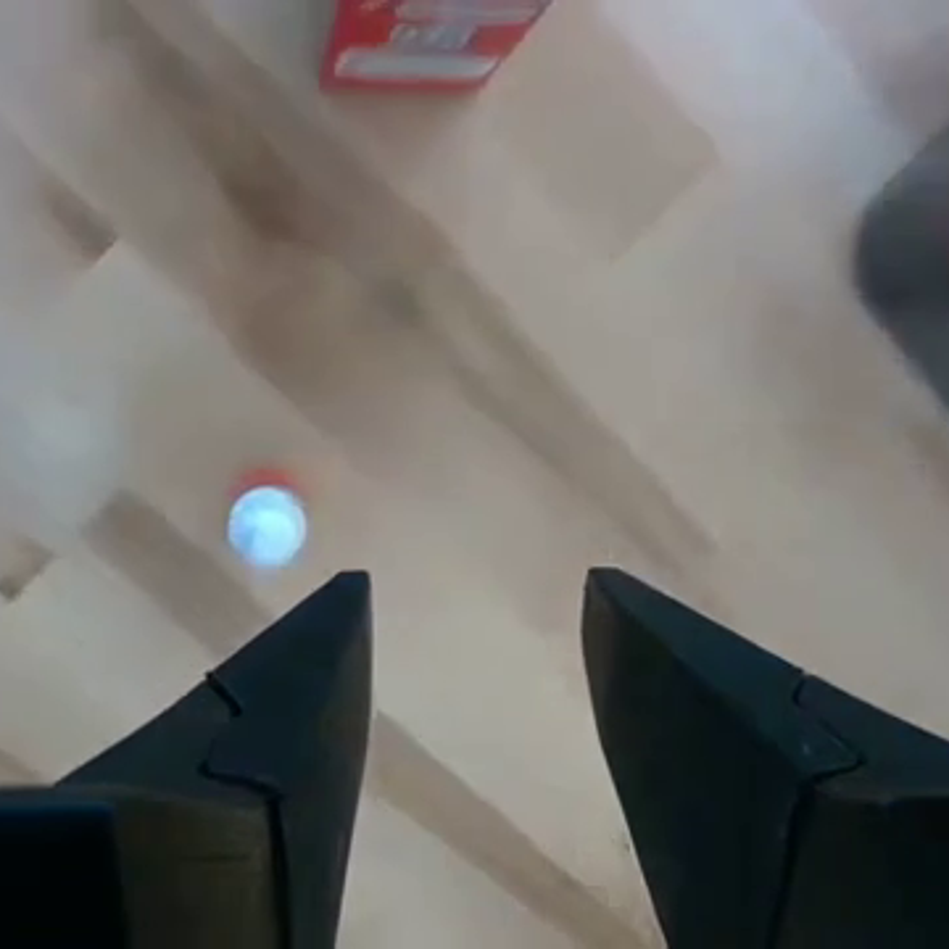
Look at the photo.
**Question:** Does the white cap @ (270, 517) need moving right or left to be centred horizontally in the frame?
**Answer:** Right.

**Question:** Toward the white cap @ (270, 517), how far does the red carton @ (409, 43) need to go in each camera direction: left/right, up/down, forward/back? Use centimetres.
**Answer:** Left 3.1cm, then down 10.3cm, then forward 0.6cm.

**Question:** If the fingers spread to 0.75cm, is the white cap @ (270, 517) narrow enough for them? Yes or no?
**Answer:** No.

